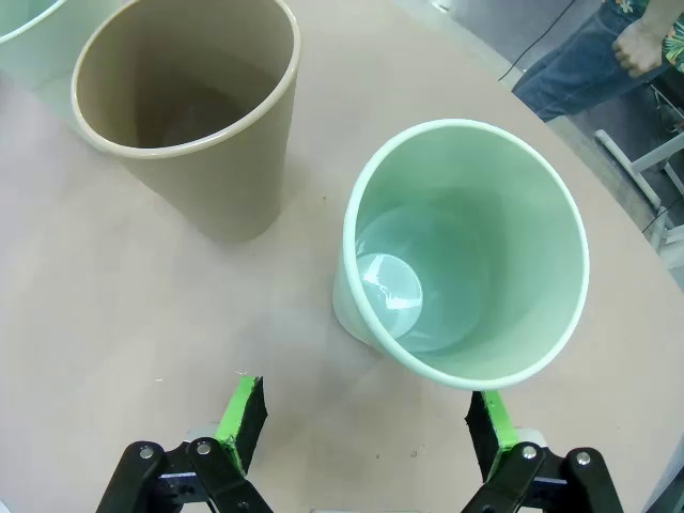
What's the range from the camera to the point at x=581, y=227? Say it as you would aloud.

Twelve centimetres.

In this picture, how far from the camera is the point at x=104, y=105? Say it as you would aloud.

Twelve centimetres.

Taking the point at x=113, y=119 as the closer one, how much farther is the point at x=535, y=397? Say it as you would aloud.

Fourteen centimetres.

